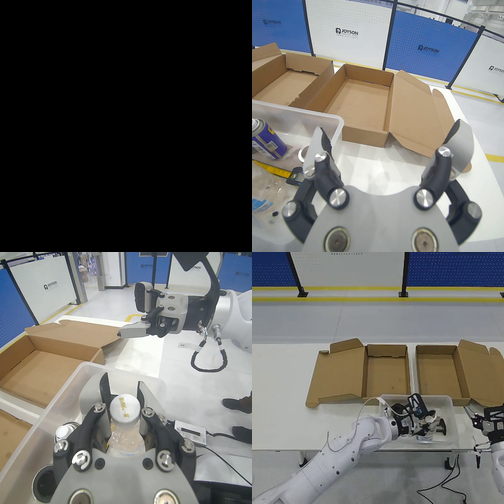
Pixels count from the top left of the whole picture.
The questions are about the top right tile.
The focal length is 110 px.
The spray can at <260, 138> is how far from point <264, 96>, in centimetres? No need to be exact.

I'd say 28 centimeters.

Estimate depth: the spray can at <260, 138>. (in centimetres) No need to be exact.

Around 20 centimeters.

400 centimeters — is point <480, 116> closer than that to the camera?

yes

